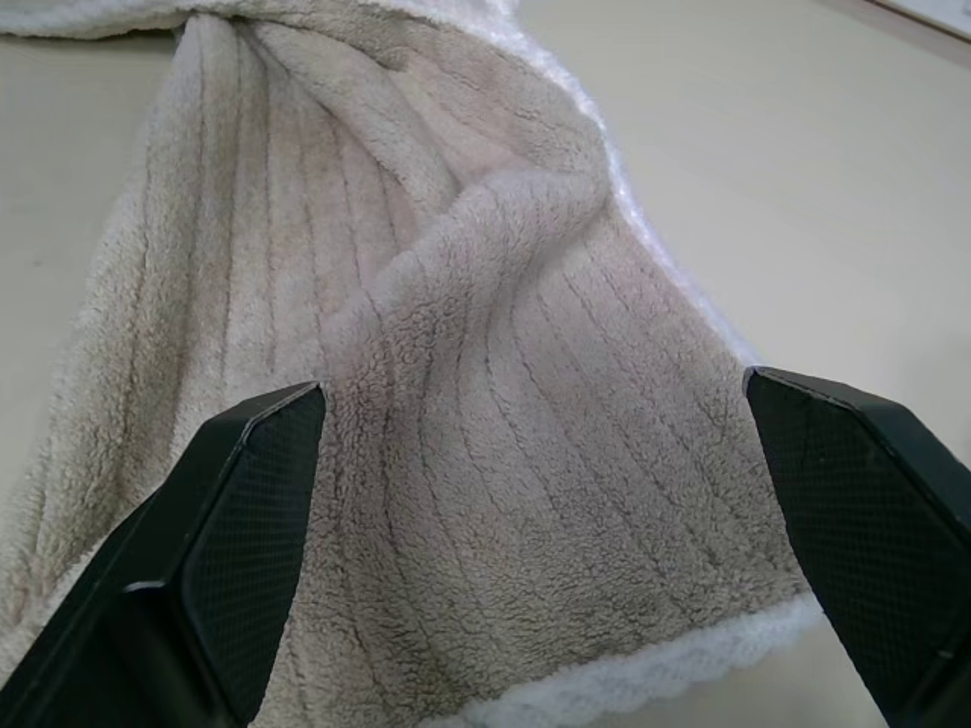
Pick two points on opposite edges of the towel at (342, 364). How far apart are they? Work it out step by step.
Physical size ≈ 14.1 cm
Edges: (62, 364), (744, 364)
Apparent size = 744 - 62 = 682 px
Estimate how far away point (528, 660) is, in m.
0.098
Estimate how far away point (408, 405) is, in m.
0.118
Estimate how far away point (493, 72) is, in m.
0.187
